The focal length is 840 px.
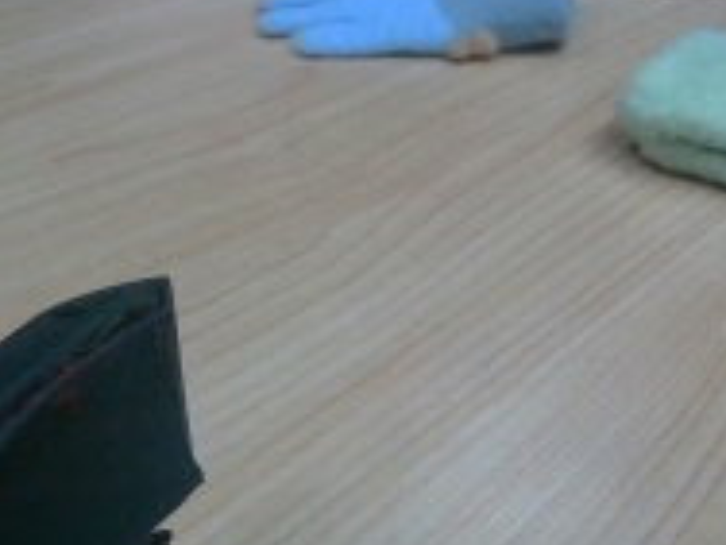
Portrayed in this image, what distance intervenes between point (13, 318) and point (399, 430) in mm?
102

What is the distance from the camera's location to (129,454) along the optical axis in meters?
0.09

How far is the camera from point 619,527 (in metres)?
0.15

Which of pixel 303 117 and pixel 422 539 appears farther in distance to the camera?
pixel 303 117

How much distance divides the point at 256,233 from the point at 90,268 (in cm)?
4.2

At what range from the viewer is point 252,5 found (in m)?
0.39

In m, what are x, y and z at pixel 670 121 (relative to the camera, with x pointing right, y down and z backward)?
(0.088, -0.044, -0.232)

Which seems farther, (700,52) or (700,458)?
(700,52)

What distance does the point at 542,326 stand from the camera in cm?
19.3

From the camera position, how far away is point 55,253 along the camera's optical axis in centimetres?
23.7

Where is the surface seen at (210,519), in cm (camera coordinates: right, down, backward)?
(-2.7, 4.5, -16.0)

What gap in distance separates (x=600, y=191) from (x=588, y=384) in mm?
81

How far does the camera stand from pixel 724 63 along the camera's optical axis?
24.3cm

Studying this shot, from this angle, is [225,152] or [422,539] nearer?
[422,539]

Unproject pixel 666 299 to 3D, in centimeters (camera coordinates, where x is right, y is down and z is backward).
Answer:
(7.4, 0.7, -19.6)

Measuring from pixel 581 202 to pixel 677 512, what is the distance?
0.355 ft

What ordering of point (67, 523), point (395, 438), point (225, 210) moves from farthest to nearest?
1. point (225, 210)
2. point (395, 438)
3. point (67, 523)

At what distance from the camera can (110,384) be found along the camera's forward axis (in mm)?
83

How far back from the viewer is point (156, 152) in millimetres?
279

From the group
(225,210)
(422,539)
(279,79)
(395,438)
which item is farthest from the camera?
(279,79)

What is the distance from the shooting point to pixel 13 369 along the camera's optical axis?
0.08m

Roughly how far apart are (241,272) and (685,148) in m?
0.13

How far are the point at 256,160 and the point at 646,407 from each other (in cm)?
15.0
